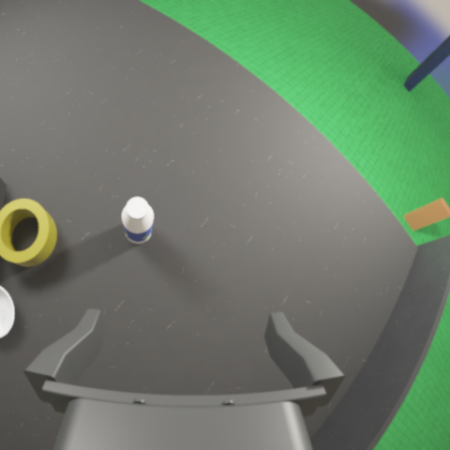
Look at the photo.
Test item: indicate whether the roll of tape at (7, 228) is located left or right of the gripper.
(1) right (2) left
2
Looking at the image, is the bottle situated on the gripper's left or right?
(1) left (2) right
1
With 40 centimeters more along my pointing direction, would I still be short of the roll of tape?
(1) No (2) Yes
1
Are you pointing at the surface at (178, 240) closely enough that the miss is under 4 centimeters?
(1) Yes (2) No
2
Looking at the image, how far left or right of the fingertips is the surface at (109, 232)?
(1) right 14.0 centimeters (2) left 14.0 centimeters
2
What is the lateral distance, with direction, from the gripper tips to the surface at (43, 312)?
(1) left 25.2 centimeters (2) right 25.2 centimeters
1
